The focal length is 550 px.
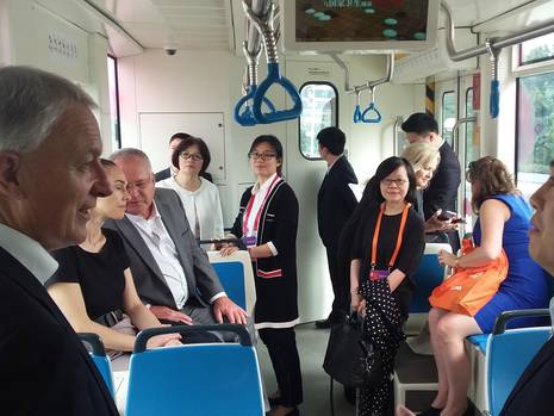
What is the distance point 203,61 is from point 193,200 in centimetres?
148

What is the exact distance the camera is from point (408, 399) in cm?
313

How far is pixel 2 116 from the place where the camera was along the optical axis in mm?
818

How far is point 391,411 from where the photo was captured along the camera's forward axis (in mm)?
3350

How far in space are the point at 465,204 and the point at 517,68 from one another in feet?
4.70

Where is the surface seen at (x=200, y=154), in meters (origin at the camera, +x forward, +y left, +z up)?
(4.20, 0.57, 0.40)

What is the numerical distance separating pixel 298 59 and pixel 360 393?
2909 millimetres

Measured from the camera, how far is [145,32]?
422cm

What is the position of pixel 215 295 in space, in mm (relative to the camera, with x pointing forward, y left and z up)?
(2667, 295, -416)

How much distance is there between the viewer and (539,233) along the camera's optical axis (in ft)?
3.75

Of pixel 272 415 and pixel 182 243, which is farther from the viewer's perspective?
pixel 272 415

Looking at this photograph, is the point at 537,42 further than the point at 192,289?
Yes

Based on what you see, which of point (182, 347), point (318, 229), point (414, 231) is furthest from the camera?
point (318, 229)

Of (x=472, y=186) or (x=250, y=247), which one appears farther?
(x=250, y=247)

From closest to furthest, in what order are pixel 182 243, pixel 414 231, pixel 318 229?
pixel 182 243 → pixel 414 231 → pixel 318 229

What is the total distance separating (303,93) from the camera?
16.4 ft

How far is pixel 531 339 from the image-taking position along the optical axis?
84.1 inches

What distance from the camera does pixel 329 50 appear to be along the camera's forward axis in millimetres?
1766

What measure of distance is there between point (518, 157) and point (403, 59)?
1.58 meters

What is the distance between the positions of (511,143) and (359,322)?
1.94m

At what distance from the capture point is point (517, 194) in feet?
9.35

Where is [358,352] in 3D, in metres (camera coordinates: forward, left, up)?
(3.02, -0.44, -0.79)

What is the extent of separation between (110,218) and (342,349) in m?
1.53
